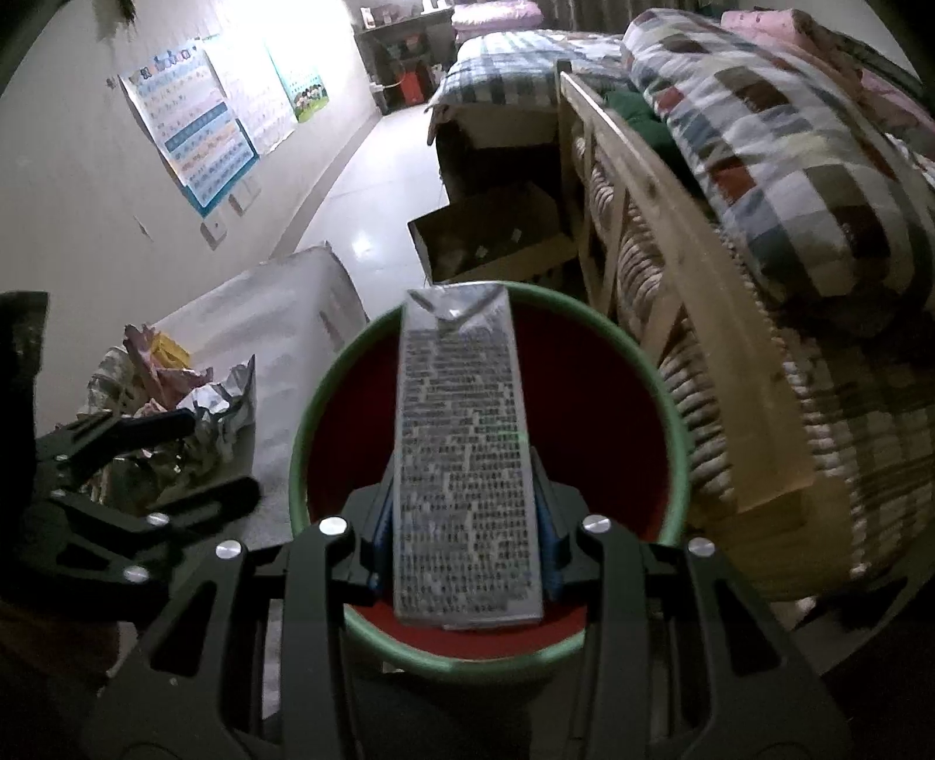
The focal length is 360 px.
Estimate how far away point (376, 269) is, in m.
1.074
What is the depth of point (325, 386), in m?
0.232
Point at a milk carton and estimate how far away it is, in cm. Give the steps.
Position in the image: (464, 462)
Edge pixels: (393, 461), (530, 453)
Size in the image = sqrt((530 - 393)^2 + (461 - 453)^2) = 137 px
Actual size: about 3.5 cm
Distance from the camera = focal length * actual size / size in the image = 360 * 3.5 / 137 = 9.2 cm
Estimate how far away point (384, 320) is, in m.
0.246
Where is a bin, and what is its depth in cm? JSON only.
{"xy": [667, 406], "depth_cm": 17.9}
